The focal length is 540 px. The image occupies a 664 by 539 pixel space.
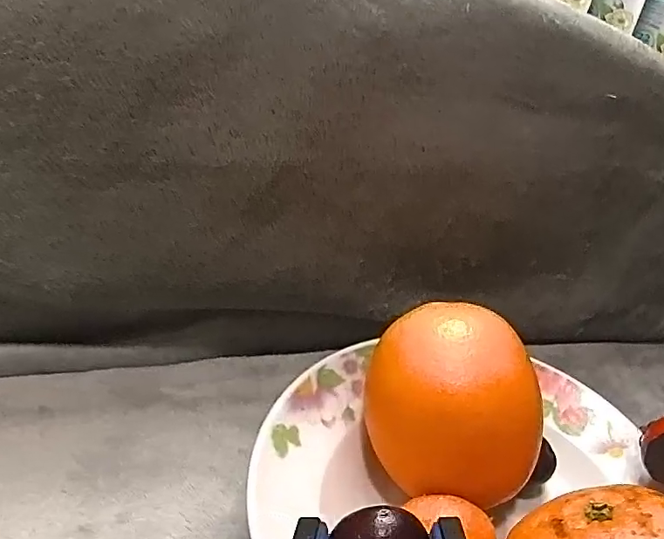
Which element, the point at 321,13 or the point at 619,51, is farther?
the point at 619,51

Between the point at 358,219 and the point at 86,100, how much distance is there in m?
0.119

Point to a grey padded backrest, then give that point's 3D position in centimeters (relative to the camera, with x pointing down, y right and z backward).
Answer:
(215, 121), at (-5.4, -4.2, -18.6)

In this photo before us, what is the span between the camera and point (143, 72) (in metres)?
0.170

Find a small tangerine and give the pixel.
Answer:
(465, 523)

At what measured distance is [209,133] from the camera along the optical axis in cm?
18.8

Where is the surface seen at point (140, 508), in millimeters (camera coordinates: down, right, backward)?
(80, -69, -167)

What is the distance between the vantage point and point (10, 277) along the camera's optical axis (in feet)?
0.646

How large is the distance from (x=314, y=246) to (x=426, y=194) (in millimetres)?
53

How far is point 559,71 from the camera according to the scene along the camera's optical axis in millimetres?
221

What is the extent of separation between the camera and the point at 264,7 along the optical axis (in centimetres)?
17.2

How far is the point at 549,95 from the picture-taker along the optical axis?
22.5 centimetres

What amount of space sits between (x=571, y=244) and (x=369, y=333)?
0.124 metres

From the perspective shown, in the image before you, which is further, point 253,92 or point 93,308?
point 93,308

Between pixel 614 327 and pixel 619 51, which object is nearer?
pixel 619 51

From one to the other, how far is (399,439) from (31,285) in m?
0.161

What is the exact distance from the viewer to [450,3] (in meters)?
0.194

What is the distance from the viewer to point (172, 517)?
16.7cm

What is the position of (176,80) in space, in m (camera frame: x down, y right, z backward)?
(-0.068, -0.054, -0.175)

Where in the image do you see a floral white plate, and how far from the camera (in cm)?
(295, 426), 18.2 cm
